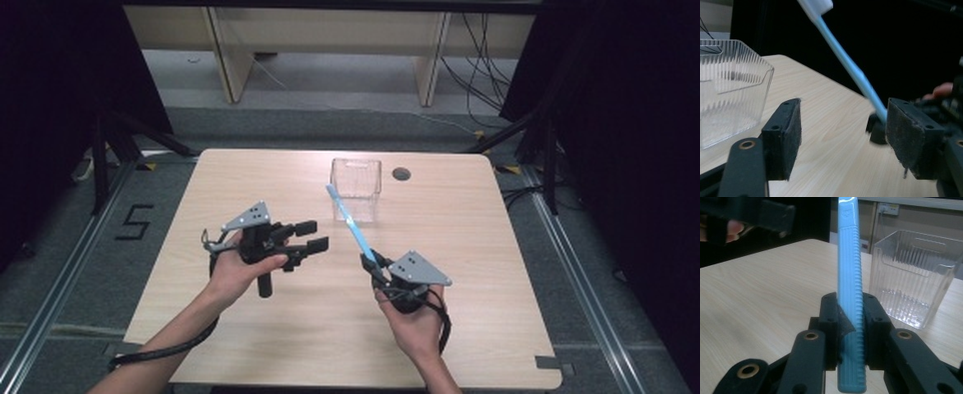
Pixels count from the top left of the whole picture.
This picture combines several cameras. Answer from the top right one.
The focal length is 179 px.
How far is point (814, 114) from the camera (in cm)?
38.8
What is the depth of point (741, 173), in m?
0.054
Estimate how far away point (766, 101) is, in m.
0.369
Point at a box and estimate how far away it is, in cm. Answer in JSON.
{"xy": [714, 88], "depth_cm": 19.5}
